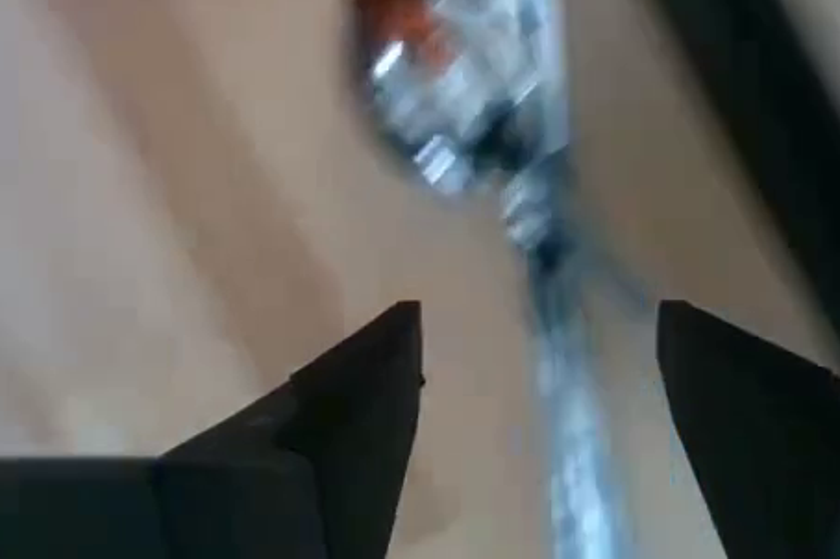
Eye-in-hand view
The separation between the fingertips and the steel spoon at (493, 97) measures 6cm.
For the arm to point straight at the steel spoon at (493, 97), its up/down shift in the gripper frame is 4cm up.
